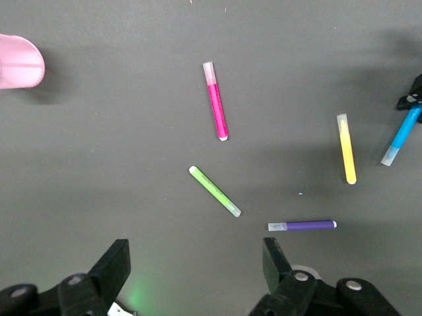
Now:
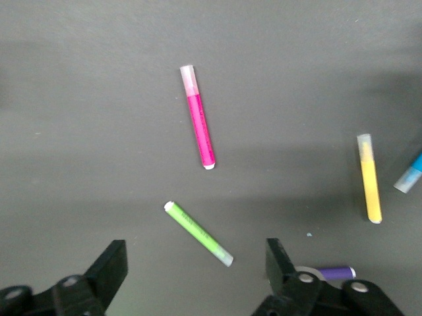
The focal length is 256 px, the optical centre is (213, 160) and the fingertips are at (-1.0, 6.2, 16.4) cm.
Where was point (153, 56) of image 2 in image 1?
[183, 55]
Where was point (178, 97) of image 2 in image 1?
[201, 85]
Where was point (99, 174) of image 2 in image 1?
[140, 144]
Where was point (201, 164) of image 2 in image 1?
[217, 137]
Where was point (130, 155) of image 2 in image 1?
[164, 130]
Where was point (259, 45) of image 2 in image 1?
[261, 47]
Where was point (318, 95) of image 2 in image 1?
[307, 84]
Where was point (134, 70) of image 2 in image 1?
[169, 66]
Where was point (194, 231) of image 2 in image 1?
[211, 189]
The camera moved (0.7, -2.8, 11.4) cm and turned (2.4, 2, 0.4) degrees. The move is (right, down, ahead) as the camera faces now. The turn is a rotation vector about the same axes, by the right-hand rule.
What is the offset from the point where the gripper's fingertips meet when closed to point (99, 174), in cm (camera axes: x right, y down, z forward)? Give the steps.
Match in image 1: (140, 144)
Lens distortion: small
Corrected for the turn = (140, 144) rotated by (-2.4, -2, -0.4) degrees = (130, 155)
Parallax in x = 130 - 99 = 31 px
Pixels from centre = 130 - 213 = -83 px
Depth = (focal length · move right - pixels from centre · move ahead) / parallax = (256 · 0.7 - (-83) · 11.4) / 31 = (179.2 - (-946.2)) / 31 = 1125.4 / 31 = 36.3 cm
Right of the camera = (x - centre x) · depth / focal length = (99 - 213) · 36.3 / 256 = -16.2 cm
Down from the camera = (y - centre y) · depth / focal length = (174 - 160) · 36.3 / 256 = 2.0 cm
Offset = (right, down, depth) - fingertips = (-16.2, 2.0, 36.3) - (-1.0, 6.2, 16.4) = (-15.2, -4.2, 19.9) cm
If I closed now, would that point be between the fingertips? no
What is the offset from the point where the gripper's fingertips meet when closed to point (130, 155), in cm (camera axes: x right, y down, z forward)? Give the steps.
Match in image 1: (164, 130)
Lens distortion: small
Corrected for the turn = (164, 130) rotated by (-2.4, -2, -0.4) degrees = (155, 141)
Parallax in x = 155 - 130 = 25 px
Pixels from centre = 155 - 213 = -58 px
Depth = (focal length · move right - pixels from centre · move ahead) / parallax = (256 · 0.7 - (-58) · 11.4) / 25 = (179.2 - (-661.2)) / 25 = 840.4 / 25 = 33.6 cm
Right of the camera = (x - centre x) · depth / focal length = (130 - 213) · 33.6 / 256 = -10.9 cm
Down from the camera = (y - centre y) · depth / focal length = (155 - 160) · 33.6 / 256 = -0.7 cm
Offset = (right, down, depth) - fingertips = (-10.9, -0.7, 33.6) - (-1.0, 6.2, 16.4) = (-9.9, -6.9, 17.2) cm
If I closed now, would that point be between the fingertips? no
